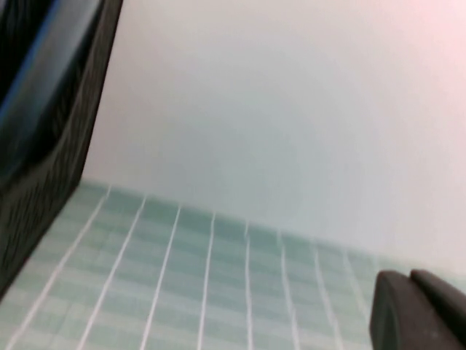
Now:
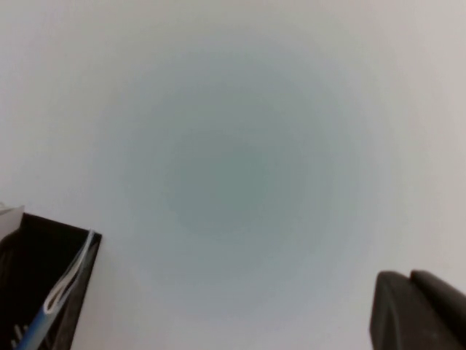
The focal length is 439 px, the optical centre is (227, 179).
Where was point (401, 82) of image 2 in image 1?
out of view
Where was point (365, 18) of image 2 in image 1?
out of view
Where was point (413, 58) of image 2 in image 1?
out of view
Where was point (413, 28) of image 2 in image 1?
out of view
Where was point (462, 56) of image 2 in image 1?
out of view
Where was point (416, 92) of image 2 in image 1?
out of view
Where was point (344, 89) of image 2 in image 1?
out of view
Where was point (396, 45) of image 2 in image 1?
out of view
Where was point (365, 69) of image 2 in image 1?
out of view
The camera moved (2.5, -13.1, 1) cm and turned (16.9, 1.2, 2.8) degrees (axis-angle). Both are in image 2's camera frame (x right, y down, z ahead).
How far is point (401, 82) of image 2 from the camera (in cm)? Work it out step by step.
In image 1: out of view, so can't triangulate
Depth ≈ 42.4 cm
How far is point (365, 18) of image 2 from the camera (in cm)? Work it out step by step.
In image 1: out of view, so can't triangulate
Depth ≈ 41.9 cm
